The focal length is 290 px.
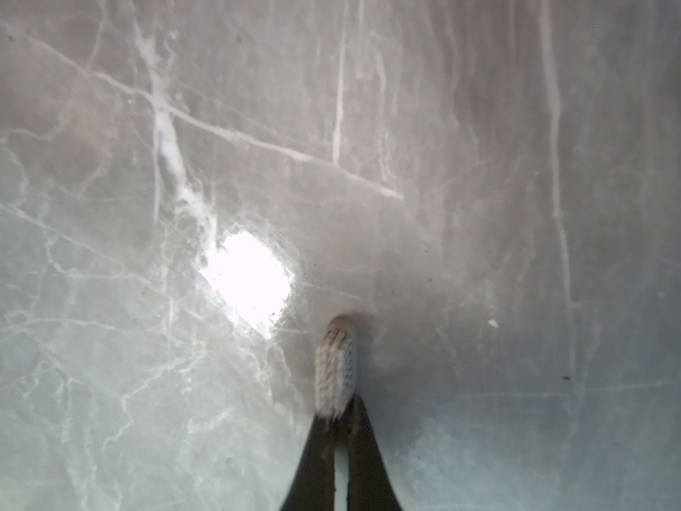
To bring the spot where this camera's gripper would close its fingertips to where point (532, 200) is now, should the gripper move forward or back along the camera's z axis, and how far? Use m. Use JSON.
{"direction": "back", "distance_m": 0.018}

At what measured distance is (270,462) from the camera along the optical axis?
0.343ft

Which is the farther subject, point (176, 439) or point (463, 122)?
point (176, 439)

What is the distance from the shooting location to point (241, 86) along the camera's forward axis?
0.077 meters

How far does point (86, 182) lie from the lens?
8.6 cm

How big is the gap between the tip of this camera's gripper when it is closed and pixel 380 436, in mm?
16

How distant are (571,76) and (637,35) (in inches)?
0.64

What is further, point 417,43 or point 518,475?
point 518,475

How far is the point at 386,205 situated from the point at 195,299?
0.217 ft

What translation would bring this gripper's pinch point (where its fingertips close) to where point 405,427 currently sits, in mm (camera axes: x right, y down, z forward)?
(21, 5, 1)

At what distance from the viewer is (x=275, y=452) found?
0.340ft

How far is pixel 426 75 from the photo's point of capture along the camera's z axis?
0.240 ft

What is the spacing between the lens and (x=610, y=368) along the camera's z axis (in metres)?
0.088

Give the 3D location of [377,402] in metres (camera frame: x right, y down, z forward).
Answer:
(0.012, 0.045, 0.096)

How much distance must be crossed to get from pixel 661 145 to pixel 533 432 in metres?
0.086

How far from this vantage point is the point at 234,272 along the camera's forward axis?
0.293 ft

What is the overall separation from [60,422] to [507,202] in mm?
168

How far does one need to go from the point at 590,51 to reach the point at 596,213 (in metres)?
0.038

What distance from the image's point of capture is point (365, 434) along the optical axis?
77 millimetres

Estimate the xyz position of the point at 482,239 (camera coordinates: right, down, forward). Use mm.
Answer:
(41, -4, 82)

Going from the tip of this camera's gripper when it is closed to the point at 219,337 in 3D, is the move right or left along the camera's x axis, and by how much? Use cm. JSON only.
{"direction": "left", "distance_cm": 4.1}

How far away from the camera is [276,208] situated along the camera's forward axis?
84 millimetres

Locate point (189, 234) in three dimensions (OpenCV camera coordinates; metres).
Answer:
(-0.046, -0.006, 0.087)

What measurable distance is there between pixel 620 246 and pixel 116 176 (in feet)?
0.480
